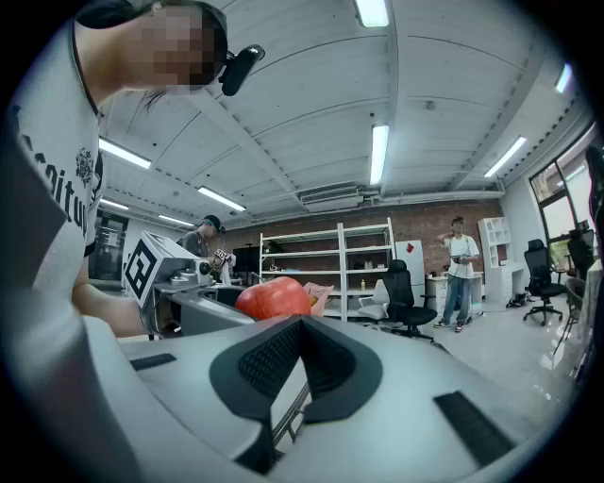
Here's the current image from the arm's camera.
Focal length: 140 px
(1) Estimate the real-world distance between pixel (335, 297) and pixel (375, 206).
Solution: Just about 2.09m.
(2) Estimate the real-world distance between pixel (266, 152) and pixel (424, 191).
Solution: Just about 3.40m.
(3) Estimate the real-world distance between pixel (226, 213) and pixel (400, 129).
Solution: Just about 4.13m.
(4) distance from camera to pixel (266, 152)?
Solution: Its depth is about 1.78m.
(5) the depth at pixel (424, 191)?
Solution: About 2.60m.
(6) From where the camera stands, is pixel (375, 206) or pixel (226, 213) closer?
Solution: It looks like pixel (375, 206) is nearer.
(7) Report the depth value at pixel (406, 130).
Solution: That's 1.30m.
